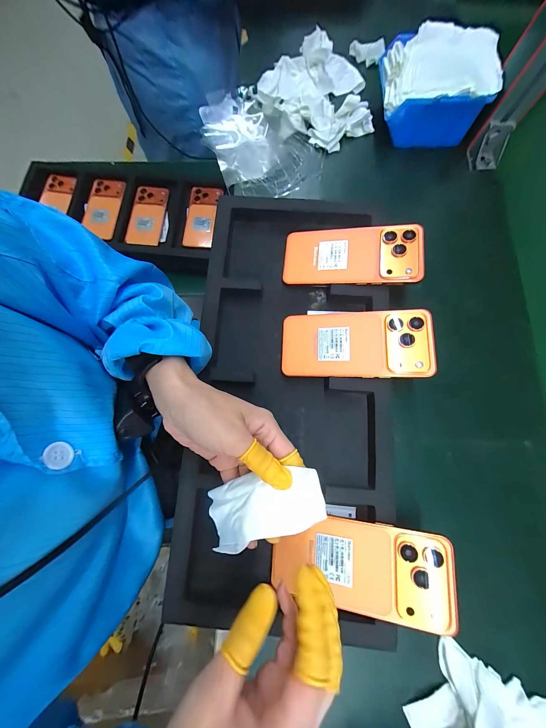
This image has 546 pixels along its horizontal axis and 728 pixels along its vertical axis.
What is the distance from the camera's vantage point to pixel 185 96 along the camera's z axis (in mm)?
571

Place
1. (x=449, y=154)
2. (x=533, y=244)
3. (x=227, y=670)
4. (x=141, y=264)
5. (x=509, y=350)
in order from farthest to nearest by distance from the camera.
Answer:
(x=533, y=244) > (x=449, y=154) > (x=509, y=350) > (x=141, y=264) > (x=227, y=670)

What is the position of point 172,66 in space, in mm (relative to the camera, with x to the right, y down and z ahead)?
(-212, -627, 536)

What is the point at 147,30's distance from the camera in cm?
57.6

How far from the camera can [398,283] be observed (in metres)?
0.297

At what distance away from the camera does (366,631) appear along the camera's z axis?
23.4cm

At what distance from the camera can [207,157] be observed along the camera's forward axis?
65.0cm

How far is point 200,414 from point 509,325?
0.389 m

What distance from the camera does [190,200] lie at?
60.4cm

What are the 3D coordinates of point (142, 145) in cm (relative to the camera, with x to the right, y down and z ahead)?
(-38.5, -64.6, 75.0)

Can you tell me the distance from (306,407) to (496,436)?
221 millimetres

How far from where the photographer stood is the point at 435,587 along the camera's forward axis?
0.221 m

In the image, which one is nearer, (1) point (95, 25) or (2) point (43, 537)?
(2) point (43, 537)

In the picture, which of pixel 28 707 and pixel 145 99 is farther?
pixel 145 99

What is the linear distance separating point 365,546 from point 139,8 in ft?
3.496

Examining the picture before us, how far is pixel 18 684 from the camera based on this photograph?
16.3 cm

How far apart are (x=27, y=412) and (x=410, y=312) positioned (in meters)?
0.354

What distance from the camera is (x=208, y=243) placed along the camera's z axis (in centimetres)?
57.8

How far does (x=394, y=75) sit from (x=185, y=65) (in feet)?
1.488

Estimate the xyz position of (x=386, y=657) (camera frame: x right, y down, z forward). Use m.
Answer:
(0.118, 0.307, 0.266)

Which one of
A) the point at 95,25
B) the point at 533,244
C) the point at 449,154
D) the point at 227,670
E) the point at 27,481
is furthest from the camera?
the point at 95,25

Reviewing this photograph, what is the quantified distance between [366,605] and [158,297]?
358mm
